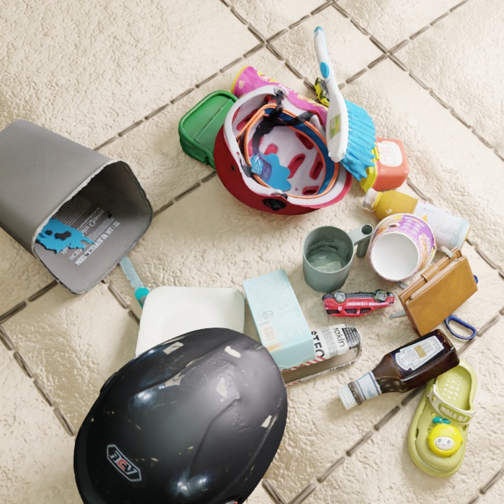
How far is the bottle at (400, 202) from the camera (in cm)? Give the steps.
Opposite edges: (365, 194), (466, 239)
True size across the line of sight ≈ 19.3 cm
Size in the image = √((466 − 365)² + (239 − 194)²) = 111 px
Focal length ≈ 640 px
Distance = focal length × true size / size in the image = 640 × 19.3 / 111 = 111.3 cm
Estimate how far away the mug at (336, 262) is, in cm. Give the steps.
Opposite edges: (302, 252), (366, 252)
True size across the line of sight ≈ 10.7 cm
Size in the image = 366 − 302 = 64 px
Distance = focal length × true size / size in the image = 640 × 10.7 / 64 = 107.0 cm
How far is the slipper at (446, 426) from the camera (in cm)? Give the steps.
Opposite edges: (461, 360), (433, 476)
True size across the line of sight ≈ 18.4 cm
Size in the image = √((461 − 433)² + (476 − 360)²) = 119 px
Distance = focal length × true size / size in the image = 640 × 18.4 / 119 = 99.0 cm
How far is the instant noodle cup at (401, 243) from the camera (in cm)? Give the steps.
Opposite edges: (401, 213), (401, 282)
True size across the line of sight ≈ 11.4 cm
Size in the image = 282 − 213 = 69 px
Distance = focal length × true size / size in the image = 640 × 11.4 / 69 = 105.7 cm
